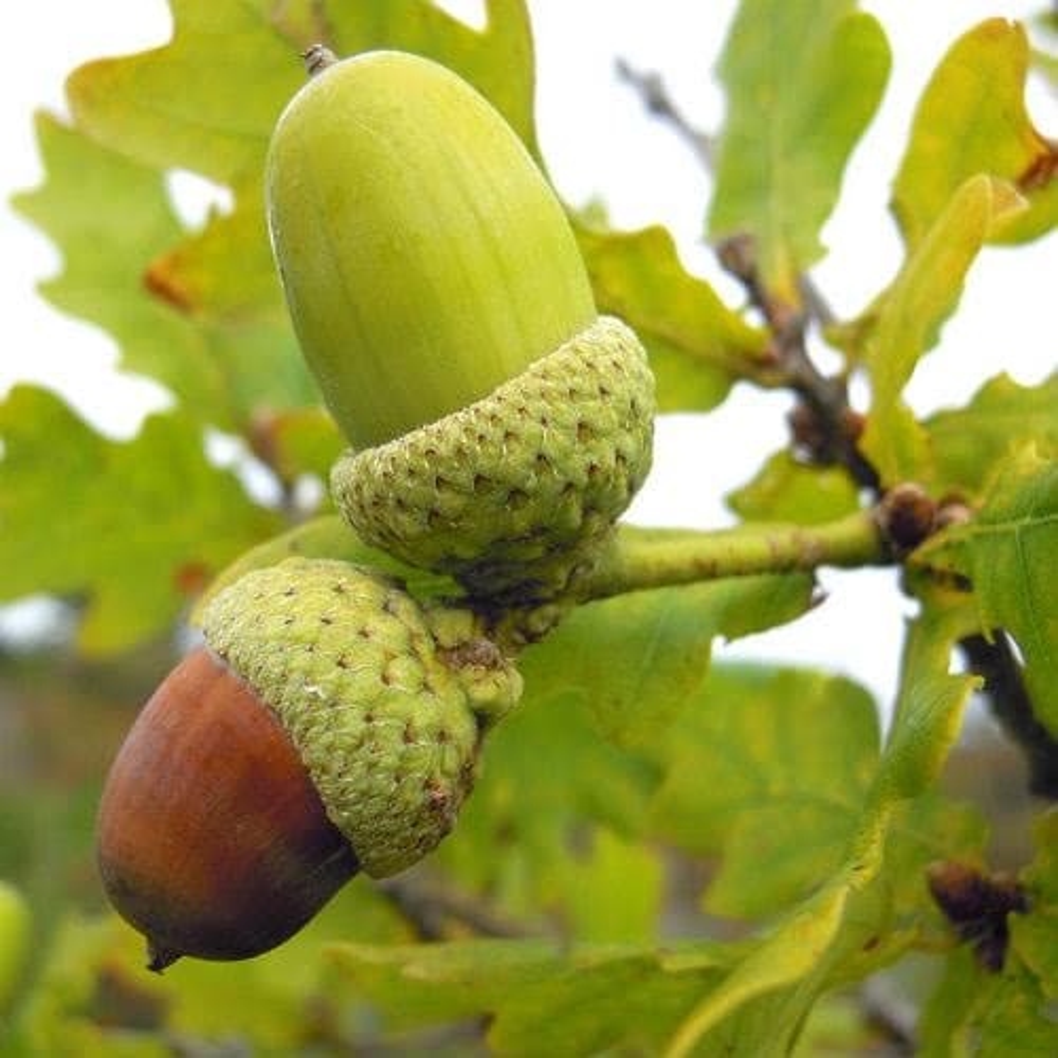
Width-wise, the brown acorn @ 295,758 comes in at 0.6in.
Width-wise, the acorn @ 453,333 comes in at 0.6in.
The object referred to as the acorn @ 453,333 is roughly 1.2in long.
